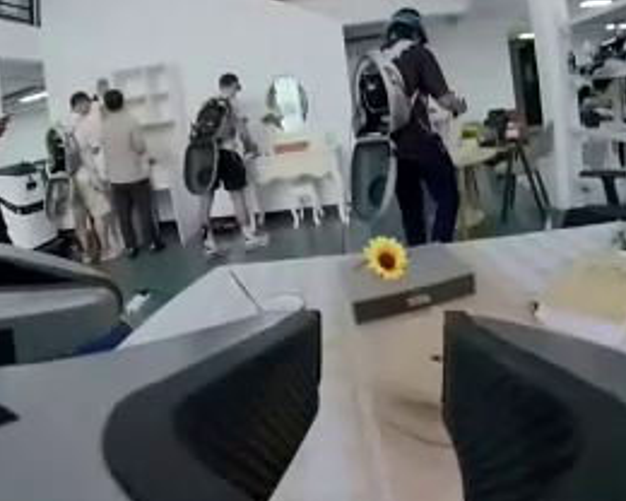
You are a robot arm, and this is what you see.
### how far is the spot at (164, 230) from the spot at (579, 148) in real life
Round it.
4.3 metres.

### Tell me how far it is between the spot at (492, 20) and the spot at (622, 148). Round it.
3.8 metres.

### Report the depth value at the spot at (164, 230). Round it.
4.2 metres.

